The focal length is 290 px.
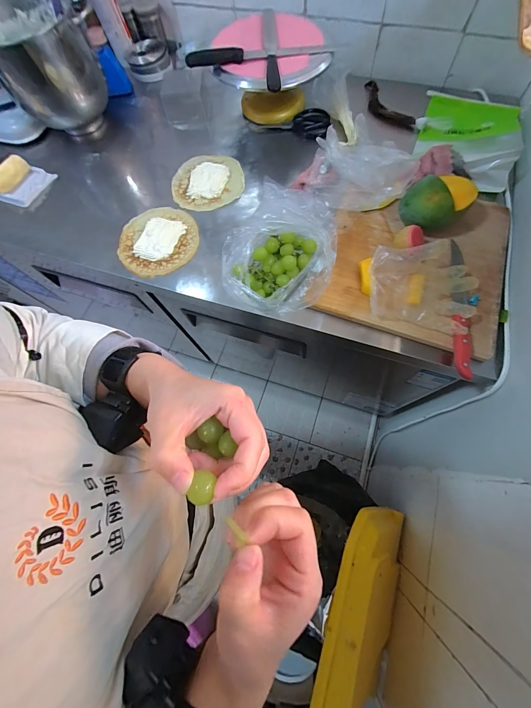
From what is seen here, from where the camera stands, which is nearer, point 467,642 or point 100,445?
point 100,445

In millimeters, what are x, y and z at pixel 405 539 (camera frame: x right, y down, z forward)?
(334, 434, 689)

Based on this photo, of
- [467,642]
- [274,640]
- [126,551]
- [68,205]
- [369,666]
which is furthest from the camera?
[68,205]

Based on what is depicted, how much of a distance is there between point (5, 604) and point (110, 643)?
79 mm

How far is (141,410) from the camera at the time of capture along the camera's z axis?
11.33 inches

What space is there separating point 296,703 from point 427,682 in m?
0.554

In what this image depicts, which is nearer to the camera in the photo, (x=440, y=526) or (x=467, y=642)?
(x=467, y=642)

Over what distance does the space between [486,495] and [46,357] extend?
0.630 meters

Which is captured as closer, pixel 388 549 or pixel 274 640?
pixel 274 640

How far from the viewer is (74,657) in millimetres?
185

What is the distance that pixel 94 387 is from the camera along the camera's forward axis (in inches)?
11.83

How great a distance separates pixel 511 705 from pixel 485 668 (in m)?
0.047

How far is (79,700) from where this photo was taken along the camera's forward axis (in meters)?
0.186

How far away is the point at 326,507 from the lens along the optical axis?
802 mm

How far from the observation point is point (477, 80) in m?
0.713

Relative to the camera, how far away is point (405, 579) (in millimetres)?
639

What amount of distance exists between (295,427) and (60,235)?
1.014 m

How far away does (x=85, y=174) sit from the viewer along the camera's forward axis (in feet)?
2.541

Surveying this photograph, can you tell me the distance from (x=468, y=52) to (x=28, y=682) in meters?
1.224

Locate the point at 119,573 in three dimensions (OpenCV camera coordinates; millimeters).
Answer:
(-104, 158, 225)

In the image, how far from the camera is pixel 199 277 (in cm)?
59.5

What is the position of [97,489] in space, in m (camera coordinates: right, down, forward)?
(-0.124, 0.099, 0.229)

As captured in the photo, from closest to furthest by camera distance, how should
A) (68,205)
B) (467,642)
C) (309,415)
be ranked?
(467,642) → (68,205) → (309,415)
